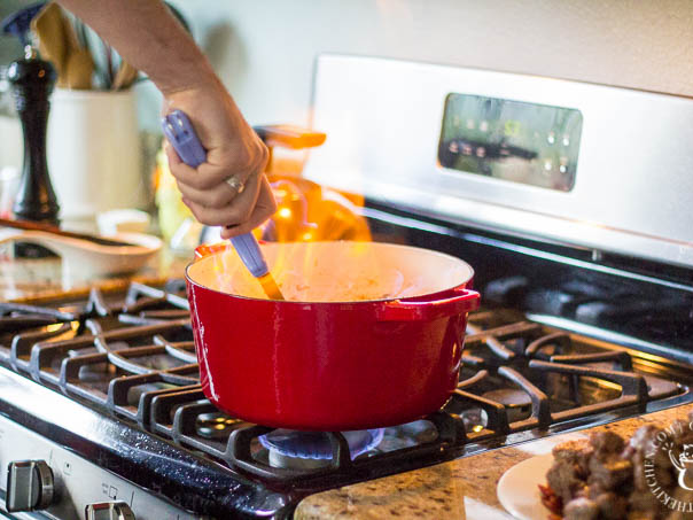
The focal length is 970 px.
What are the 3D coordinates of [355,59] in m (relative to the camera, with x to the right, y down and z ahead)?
(0.01, -0.28, 1.36)

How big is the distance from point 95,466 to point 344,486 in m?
0.24

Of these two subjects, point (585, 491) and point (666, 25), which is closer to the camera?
point (585, 491)

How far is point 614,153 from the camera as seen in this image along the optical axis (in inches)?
42.9

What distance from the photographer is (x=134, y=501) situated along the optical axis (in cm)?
79

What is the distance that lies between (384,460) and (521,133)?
53 cm

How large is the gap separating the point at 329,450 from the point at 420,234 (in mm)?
546

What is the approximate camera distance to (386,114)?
52.1 inches

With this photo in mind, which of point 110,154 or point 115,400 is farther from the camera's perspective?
point 110,154

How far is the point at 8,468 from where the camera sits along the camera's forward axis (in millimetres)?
853

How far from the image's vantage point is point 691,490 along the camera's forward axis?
62cm

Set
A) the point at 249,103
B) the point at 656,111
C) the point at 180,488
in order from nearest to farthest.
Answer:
the point at 180,488
the point at 656,111
the point at 249,103

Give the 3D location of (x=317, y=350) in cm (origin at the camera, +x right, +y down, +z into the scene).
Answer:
(-2, 7, 75)

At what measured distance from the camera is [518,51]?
119 cm

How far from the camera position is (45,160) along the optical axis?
1.52 metres

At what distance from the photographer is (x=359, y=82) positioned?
1350 mm

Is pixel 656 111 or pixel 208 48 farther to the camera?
pixel 208 48

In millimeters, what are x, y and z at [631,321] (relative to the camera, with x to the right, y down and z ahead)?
(326, 71, 1111)

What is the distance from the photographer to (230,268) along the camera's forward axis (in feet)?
2.95

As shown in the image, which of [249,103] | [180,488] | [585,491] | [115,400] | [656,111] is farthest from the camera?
[249,103]

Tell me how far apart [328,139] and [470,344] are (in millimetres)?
461

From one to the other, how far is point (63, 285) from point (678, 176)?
2.68 ft

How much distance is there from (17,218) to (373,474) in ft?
3.12
